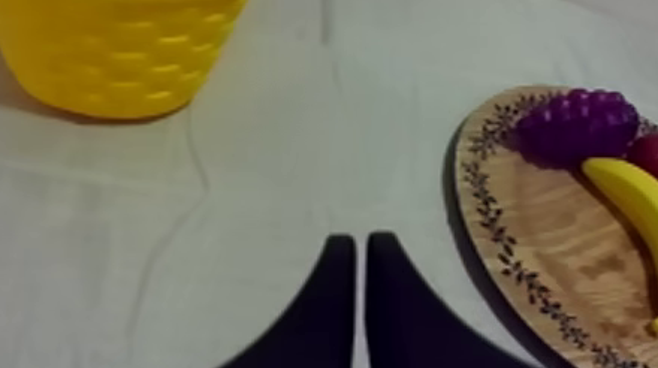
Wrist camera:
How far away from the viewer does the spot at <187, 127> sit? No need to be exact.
389 mm
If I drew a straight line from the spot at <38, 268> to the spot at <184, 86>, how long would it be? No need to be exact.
151 mm
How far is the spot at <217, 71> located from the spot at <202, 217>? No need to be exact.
145 mm
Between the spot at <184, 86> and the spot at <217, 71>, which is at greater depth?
The spot at <217, 71>
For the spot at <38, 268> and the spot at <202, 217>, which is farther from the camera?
The spot at <202, 217>
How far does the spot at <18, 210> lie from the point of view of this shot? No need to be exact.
307 mm
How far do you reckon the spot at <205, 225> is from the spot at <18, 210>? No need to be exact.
115 mm
